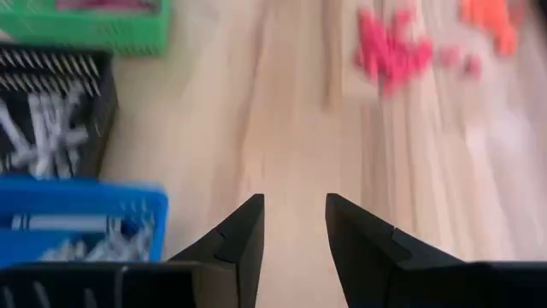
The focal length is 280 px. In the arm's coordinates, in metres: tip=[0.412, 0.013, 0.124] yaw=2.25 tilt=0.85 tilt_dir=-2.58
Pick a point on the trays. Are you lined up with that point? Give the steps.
Trays: pixel (128, 204)
Going straight down, the gripper lands at: (265, 251)
Error right in the image ≈ -0.096 m
Error up in the image ≈ 0.022 m
Image right, in the arm's axes = (cos(yaw), sin(yaw)) = (cos(2.25), sin(2.25)) = (-0.628, 0.778)
Image up, in the arm's axes = (-sin(yaw), cos(yaw)) = (-0.778, -0.628)
Move = error right · image right + error up · image up = -0.096 · (-0.628, 0.778) + 0.022 · (-0.778, -0.628) = (0.043, -0.089) m
Goal = tip + move = (0.412, 0.013) + (0.043, -0.089) = (0.455, -0.076) m
Distance to move = √(0.043² + (-0.089)²) = 0.099 m
Lined up (within 0.02 m)? 0.099 ≥ 0.02, so no
